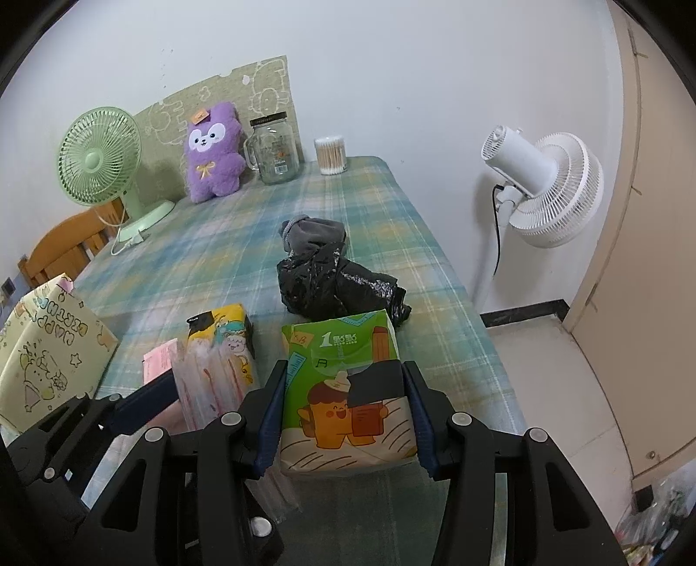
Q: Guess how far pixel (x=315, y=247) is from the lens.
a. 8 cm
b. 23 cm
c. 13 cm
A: b
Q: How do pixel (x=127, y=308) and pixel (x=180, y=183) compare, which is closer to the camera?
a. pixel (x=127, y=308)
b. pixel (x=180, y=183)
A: a
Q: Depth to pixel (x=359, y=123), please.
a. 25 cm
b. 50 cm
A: b
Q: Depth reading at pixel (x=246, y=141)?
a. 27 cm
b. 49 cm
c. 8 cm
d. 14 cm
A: b
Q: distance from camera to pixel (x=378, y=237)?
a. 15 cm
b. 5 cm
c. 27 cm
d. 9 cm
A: c
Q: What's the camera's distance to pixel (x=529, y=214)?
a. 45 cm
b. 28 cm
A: a
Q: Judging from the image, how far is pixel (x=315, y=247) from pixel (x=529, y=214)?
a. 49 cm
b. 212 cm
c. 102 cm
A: a
